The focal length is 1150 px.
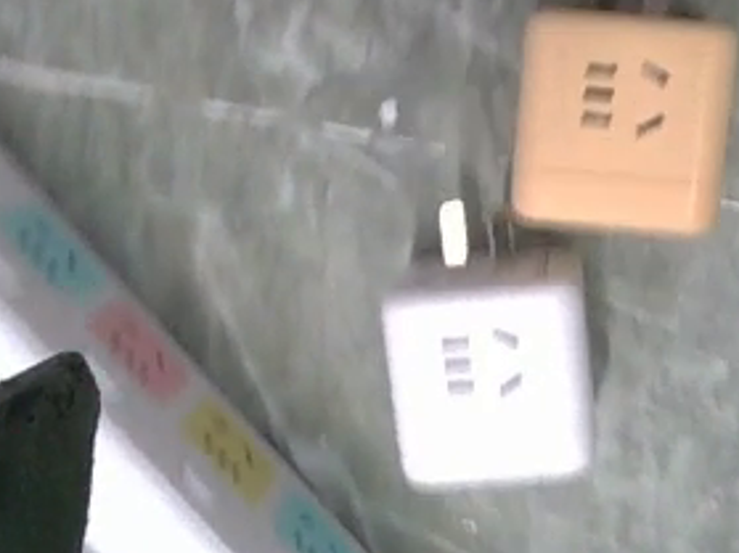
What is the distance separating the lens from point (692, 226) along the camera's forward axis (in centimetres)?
30.2

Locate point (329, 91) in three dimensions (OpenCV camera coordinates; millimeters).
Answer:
(-12, -60, 370)

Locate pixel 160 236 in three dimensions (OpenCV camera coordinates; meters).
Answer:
(-0.069, -0.014, 0.391)

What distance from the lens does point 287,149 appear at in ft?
1.237

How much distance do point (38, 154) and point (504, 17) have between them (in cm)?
16.2

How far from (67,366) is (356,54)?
23.8 centimetres

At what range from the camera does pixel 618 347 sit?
1.215 feet

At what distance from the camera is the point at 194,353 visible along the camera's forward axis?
1.307 feet

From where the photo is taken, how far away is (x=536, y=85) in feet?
0.994

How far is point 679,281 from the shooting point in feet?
1.188

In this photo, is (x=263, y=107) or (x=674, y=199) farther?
(x=263, y=107)

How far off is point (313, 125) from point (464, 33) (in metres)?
0.057

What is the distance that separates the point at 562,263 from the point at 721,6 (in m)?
0.094

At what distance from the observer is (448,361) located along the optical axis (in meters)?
0.323

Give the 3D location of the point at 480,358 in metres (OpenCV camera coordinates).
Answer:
(0.032, 0.023, 0.320)

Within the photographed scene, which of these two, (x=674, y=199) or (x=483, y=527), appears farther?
(x=483, y=527)

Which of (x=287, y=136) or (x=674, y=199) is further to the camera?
(x=287, y=136)

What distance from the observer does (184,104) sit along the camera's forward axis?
0.380m

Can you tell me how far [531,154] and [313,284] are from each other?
0.106 metres

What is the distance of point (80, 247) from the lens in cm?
38.8

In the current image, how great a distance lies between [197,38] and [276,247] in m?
0.072
